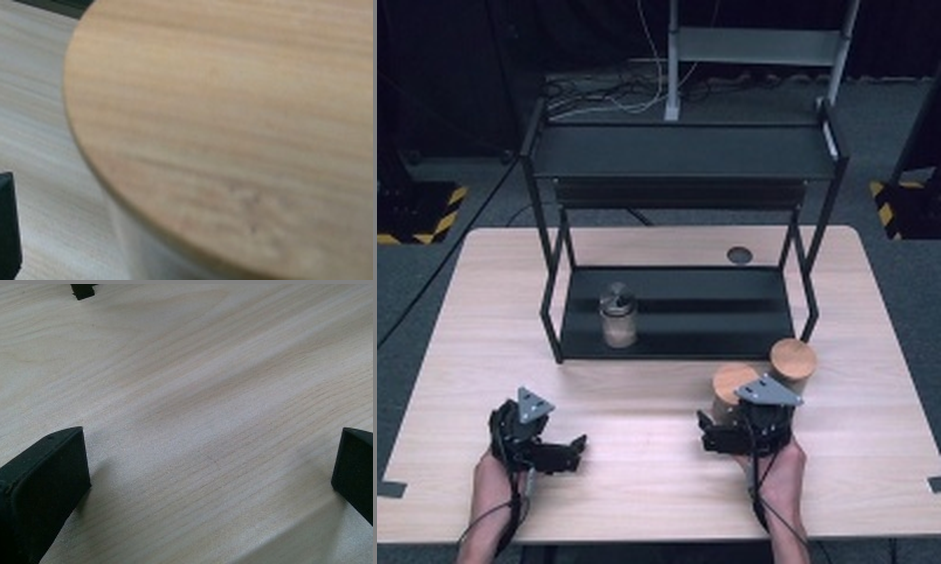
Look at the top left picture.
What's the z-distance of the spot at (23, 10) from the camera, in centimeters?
22.2 cm

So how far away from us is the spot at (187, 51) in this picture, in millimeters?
59 mm

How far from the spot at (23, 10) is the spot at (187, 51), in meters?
0.194 m

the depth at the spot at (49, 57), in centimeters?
19.5 cm

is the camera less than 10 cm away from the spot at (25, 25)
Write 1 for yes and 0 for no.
0

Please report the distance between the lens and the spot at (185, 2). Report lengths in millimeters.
67 mm

